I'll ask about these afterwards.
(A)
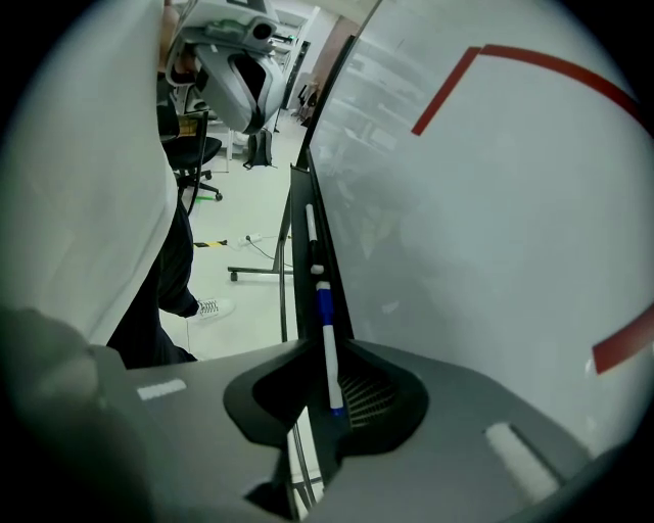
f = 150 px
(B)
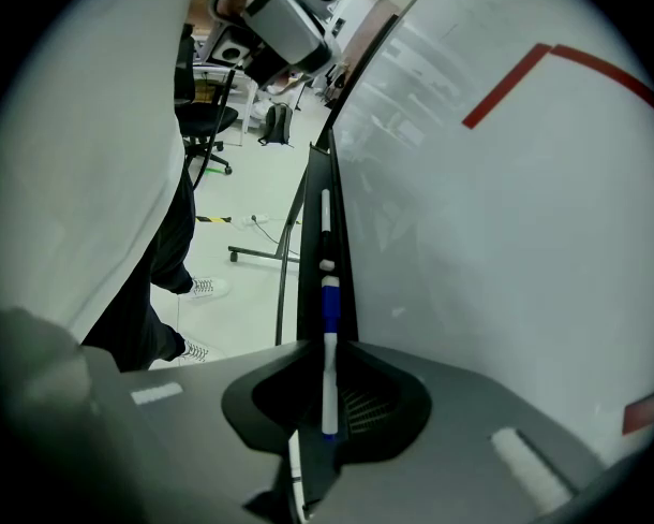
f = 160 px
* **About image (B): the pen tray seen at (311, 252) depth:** 0.151 m
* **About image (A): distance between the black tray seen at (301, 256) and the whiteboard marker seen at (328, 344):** 0.094 m
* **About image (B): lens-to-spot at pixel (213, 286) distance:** 0.731 m
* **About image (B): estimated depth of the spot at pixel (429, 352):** 0.065 m
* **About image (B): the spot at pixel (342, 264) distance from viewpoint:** 0.150 m
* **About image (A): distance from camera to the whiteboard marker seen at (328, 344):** 0.111 m
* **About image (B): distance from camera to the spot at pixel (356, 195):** 0.162 m
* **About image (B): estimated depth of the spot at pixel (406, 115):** 0.100 m
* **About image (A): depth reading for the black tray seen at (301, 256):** 0.166 m
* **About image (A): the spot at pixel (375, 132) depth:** 0.113 m
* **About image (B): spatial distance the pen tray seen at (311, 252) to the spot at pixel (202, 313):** 0.938 m
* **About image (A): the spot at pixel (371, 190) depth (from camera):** 0.119 m
